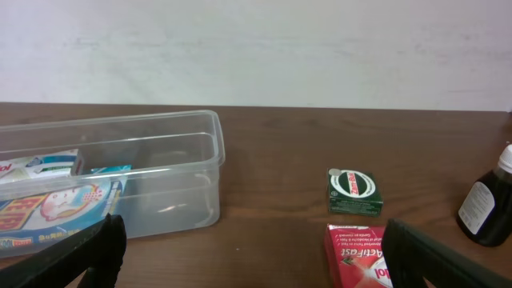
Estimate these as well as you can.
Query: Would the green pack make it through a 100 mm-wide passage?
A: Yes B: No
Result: A
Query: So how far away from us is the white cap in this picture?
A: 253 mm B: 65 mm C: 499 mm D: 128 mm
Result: A
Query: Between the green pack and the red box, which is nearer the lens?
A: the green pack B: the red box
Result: B
